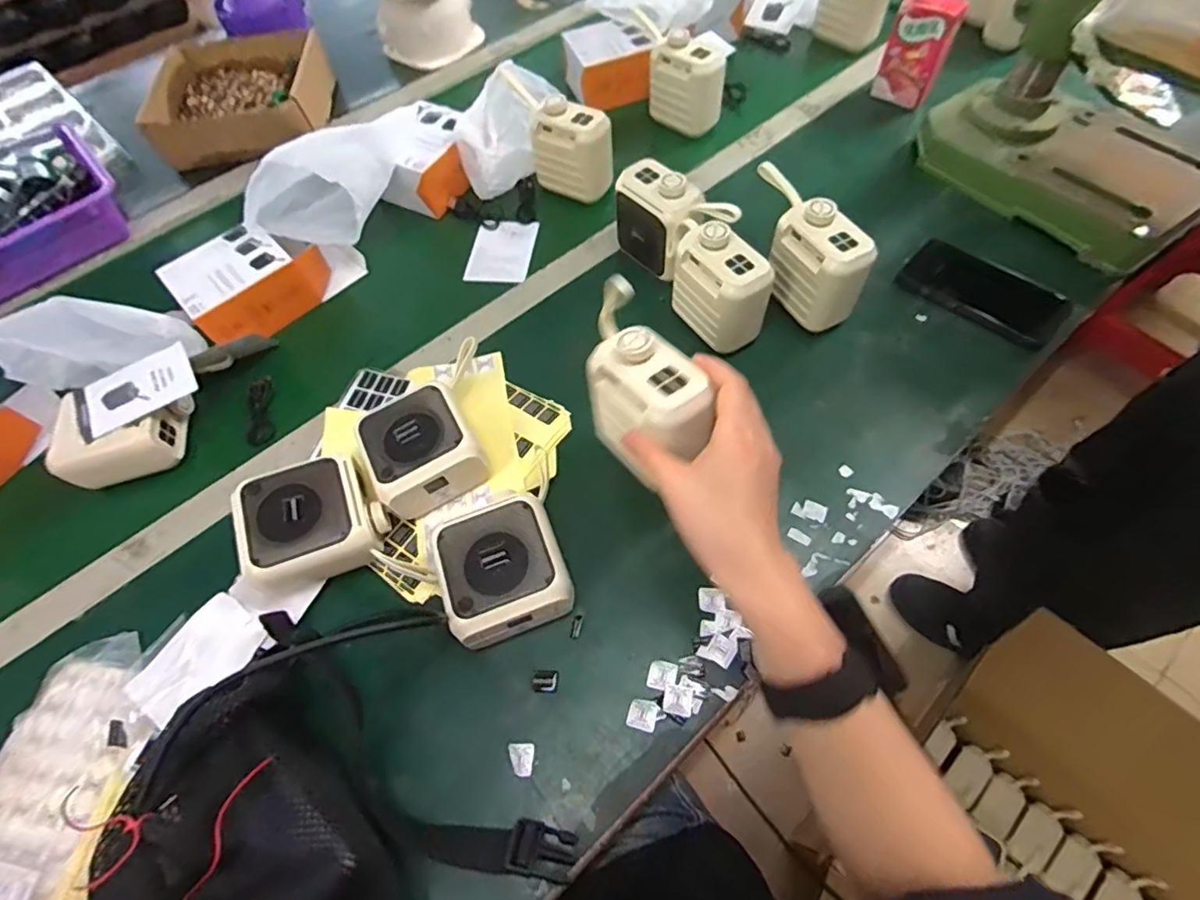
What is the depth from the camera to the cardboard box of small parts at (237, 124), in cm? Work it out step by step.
Opposite edges: (135, 119), (335, 86)
True span across the line of sight ≈ 27.7 cm
Span in pixels = sqrt((335 - 135)^2 + (119 - 86)^2) = 203 px
Focal length ≈ 560 px
Depth = focal length * true span / span in pixels = 560 * 27.7 / 203 = 76.4 cm
